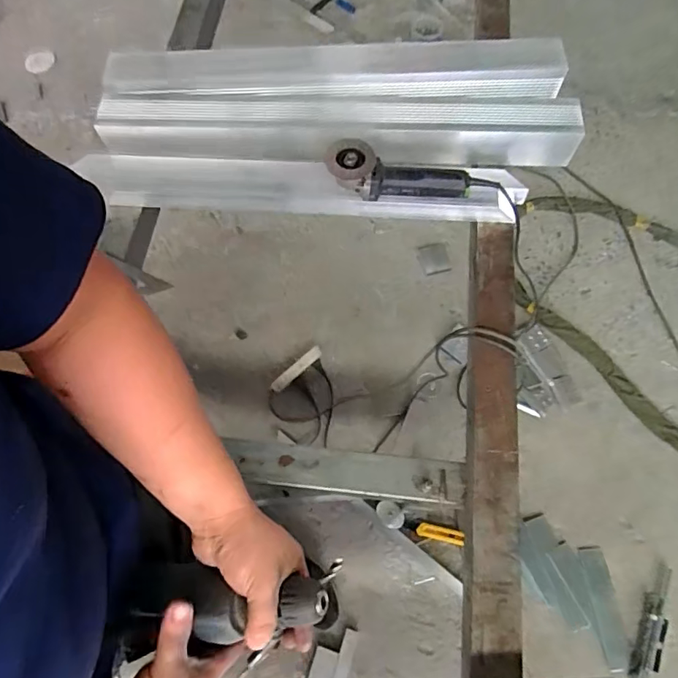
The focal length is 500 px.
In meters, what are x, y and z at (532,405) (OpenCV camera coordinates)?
(0.524, 0.179, 1.343)

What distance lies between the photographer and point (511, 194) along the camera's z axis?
1.089 meters

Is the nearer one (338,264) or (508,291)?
(508,291)

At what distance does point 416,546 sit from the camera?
1236 millimetres

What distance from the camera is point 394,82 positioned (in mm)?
1130

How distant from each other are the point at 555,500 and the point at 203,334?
105.9 centimetres

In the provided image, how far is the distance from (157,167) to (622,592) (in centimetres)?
145.2

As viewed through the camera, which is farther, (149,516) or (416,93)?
(416,93)

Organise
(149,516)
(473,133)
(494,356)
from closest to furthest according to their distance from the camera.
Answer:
(149,516), (494,356), (473,133)

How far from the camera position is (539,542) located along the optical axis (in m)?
1.242

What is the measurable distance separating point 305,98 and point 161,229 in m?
0.596

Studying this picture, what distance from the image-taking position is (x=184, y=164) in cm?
109.3

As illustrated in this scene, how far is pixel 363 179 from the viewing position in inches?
37.93

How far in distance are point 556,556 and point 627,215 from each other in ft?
3.611

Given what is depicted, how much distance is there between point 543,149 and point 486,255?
0.977ft

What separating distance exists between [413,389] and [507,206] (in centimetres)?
54.7

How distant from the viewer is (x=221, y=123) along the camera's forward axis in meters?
1.073

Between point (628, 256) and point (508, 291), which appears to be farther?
point (628, 256)

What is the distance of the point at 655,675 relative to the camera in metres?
1.105

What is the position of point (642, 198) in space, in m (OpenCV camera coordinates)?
(1.016, -0.471, 1.663)

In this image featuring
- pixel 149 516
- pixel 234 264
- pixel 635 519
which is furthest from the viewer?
pixel 234 264

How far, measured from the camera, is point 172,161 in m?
1.099

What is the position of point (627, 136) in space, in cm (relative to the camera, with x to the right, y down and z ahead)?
(107.4, -75.5, 185.2)
